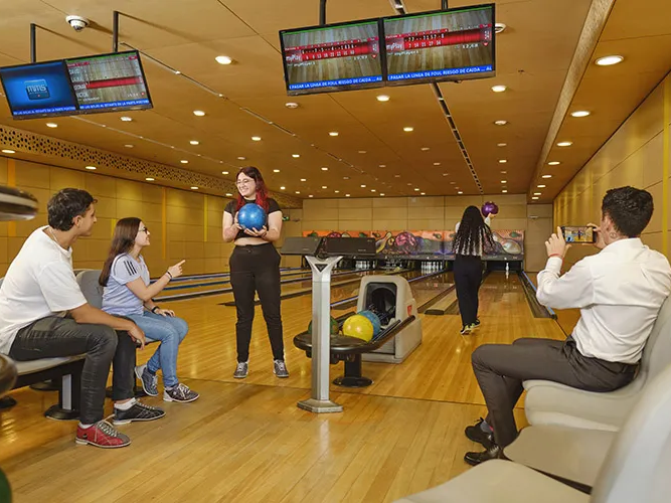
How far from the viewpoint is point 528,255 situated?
18.3 m

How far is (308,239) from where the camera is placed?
2.89 meters

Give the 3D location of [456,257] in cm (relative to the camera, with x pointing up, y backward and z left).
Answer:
(-5, -542, -119)

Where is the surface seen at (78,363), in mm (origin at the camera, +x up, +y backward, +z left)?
(-559, -2781, 1277)

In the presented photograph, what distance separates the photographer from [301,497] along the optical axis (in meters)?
1.97

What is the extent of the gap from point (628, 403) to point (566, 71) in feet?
13.8

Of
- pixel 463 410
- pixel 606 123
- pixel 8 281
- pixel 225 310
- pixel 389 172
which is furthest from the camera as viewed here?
pixel 389 172

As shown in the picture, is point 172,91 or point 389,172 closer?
point 172,91

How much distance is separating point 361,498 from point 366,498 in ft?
0.06

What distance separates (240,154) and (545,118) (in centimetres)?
547

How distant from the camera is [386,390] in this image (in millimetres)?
3333

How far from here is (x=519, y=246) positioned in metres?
17.8

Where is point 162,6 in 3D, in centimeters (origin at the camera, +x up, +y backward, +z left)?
(171, -388, 120)

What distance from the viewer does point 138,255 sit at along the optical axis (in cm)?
320

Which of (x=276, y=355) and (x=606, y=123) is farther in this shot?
(x=606, y=123)

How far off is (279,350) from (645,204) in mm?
2414

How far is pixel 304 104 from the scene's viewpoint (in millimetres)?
6485

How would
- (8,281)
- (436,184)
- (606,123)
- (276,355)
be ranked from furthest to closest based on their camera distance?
(436,184)
(606,123)
(276,355)
(8,281)

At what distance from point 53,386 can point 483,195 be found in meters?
16.3

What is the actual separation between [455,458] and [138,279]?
188 centimetres

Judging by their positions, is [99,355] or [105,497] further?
[99,355]

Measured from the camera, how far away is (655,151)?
4.43 metres

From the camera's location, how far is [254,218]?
3.14m
